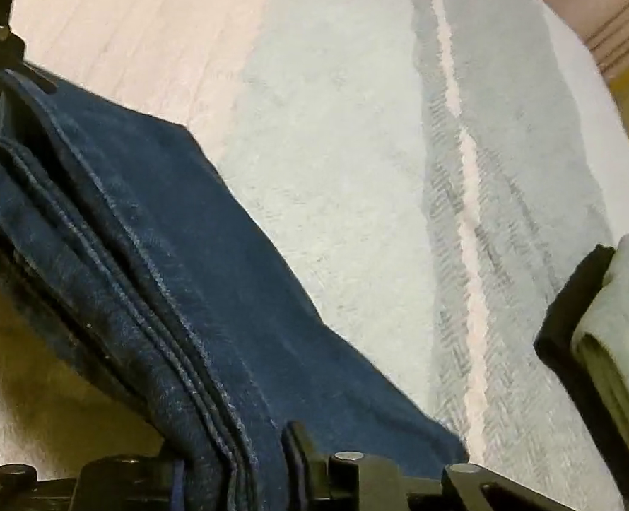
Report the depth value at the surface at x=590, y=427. The camera depth at the surface at x=590, y=427 is 489mm.
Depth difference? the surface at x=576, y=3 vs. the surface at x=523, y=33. Depth-wise, the surface at x=576, y=3 exceeds the surface at x=523, y=33 by 785mm.
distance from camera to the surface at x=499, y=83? The camera sees the surface at x=499, y=83 at a depth of 711mm.
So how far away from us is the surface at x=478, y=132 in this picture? Measured from the camera, the surface at x=478, y=132 is 619mm away.
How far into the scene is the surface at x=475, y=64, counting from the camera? The surface at x=475, y=64 is at a depth of 697mm.
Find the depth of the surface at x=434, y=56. The photo places the surface at x=434, y=56 at a depth of 649mm.
